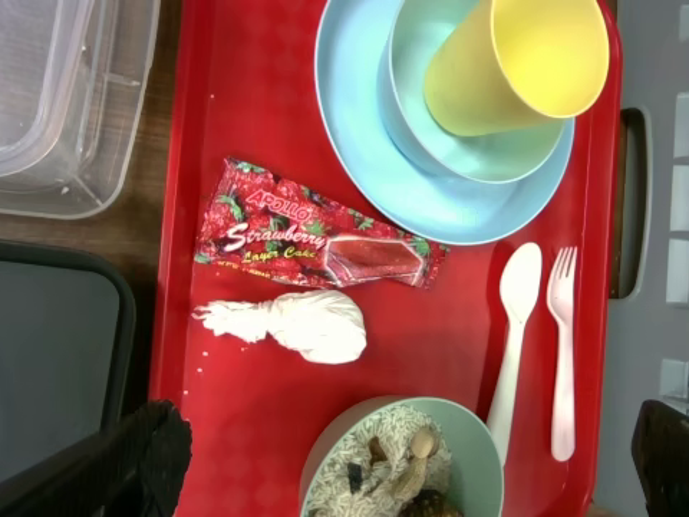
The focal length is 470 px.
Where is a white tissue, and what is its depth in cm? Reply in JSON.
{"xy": [313, 320], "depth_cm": 23.8}
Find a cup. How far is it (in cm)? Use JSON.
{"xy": [511, 50], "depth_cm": 24.1}
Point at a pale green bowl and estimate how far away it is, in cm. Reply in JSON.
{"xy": [475, 486], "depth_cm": 28.0}
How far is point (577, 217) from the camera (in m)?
0.35
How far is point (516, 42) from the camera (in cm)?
23.9
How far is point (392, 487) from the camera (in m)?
0.27
